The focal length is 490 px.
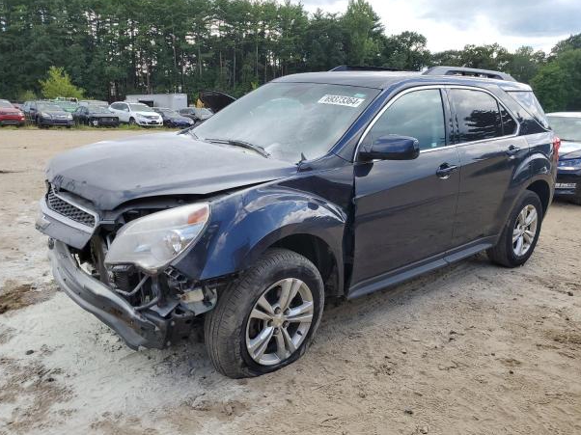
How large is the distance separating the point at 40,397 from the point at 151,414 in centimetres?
65

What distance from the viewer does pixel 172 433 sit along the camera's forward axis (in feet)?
8.16

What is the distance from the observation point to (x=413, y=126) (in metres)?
3.70

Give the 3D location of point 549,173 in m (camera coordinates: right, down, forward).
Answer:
(2.73, -0.47, 5.10)

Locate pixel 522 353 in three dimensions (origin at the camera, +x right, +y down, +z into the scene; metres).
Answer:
(1.63, 0.96, 3.40)

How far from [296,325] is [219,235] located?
0.91 meters

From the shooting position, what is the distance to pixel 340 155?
10.5 feet

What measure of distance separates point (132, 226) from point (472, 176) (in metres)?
2.87

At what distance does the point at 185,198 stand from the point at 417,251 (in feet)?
6.45

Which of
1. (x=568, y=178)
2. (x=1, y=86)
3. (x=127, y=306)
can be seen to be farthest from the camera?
(x=1, y=86)

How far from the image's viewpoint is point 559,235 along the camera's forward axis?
6.63 m

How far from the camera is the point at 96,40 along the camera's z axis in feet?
243

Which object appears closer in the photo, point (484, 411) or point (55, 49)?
point (484, 411)

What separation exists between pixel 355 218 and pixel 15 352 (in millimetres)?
2366

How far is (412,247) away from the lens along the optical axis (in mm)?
3734

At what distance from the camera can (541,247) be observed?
6027mm

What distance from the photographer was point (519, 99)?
16.1ft

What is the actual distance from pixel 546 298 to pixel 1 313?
4525 mm

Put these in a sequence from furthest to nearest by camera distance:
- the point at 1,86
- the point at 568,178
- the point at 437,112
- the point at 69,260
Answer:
the point at 1,86 → the point at 568,178 → the point at 437,112 → the point at 69,260

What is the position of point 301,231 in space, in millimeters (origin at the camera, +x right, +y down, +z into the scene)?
(66, 86, 2893)

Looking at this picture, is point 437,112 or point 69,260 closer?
point 69,260

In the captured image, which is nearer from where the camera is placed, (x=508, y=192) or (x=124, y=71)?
(x=508, y=192)

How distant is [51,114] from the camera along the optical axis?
26.3 metres
